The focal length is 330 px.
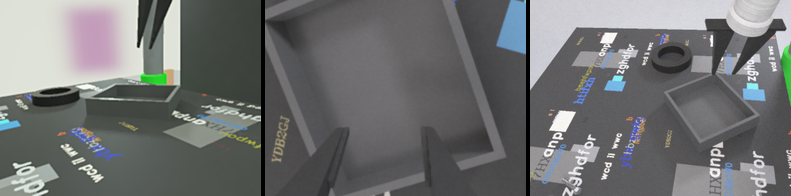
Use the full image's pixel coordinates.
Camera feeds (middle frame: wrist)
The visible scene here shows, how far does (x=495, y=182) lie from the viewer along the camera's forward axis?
282mm

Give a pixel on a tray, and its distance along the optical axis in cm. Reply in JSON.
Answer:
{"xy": [381, 72], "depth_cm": 27.5}

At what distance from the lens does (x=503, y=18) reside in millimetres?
253

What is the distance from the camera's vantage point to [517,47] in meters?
0.256

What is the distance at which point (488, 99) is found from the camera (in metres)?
0.268

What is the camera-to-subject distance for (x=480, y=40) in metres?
0.259

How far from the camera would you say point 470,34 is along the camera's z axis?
0.259 m
